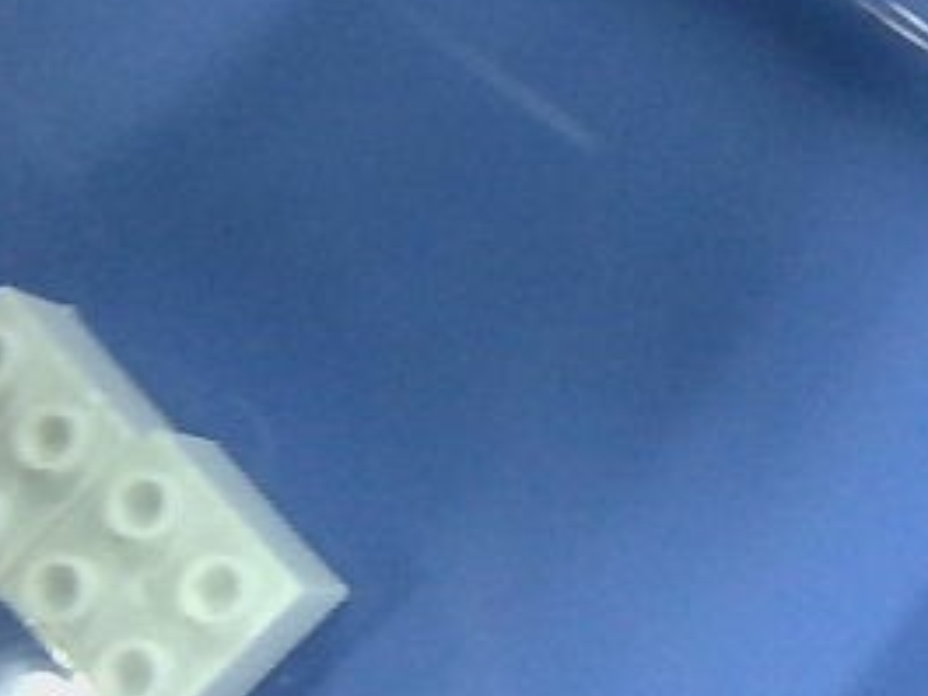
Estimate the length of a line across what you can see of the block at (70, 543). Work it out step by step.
True size ≈ 3.2 cm
Edges: (12, 604), (175, 436)
Size in pixels = sqrt((175 - 12)^2 + (604 - 436)^2) = 234 px
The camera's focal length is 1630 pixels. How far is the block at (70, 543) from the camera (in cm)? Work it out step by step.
Distance from the camera = focal length * true size / size in pixels = 1630 * 3.2 / 234 = 22.3 cm
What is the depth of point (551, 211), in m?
0.242
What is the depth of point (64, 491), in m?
0.226
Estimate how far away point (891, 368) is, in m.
0.231
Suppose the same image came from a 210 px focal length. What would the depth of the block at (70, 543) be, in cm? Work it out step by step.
Distance from the camera = focal length * true size / size in pixels = 210 * 3.2 / 234 = 2.9 cm
